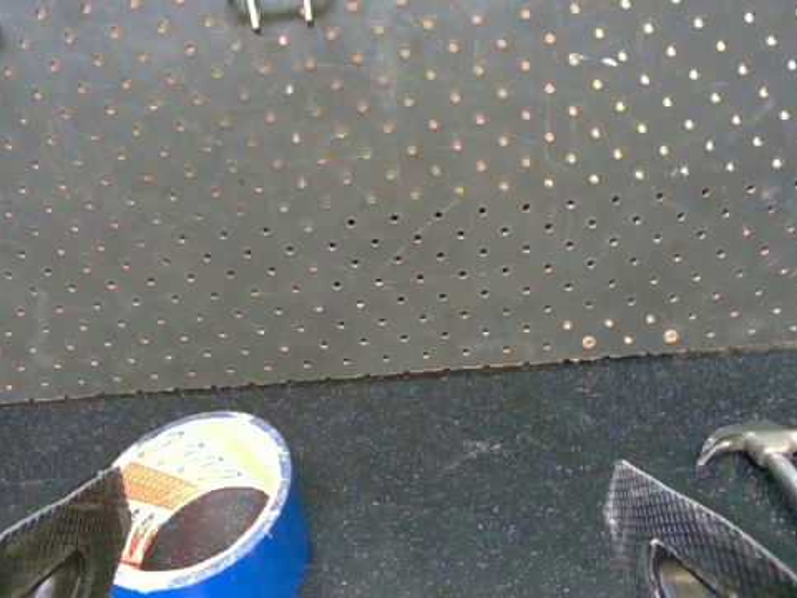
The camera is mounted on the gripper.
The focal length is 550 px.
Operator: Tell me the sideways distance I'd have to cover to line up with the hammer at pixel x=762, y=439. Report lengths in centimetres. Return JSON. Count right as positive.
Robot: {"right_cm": 19.0}
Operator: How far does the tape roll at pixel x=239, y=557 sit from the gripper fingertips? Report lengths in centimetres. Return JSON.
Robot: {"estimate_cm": 12.4}
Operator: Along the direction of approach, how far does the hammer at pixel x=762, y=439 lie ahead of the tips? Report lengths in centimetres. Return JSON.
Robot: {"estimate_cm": 13.1}
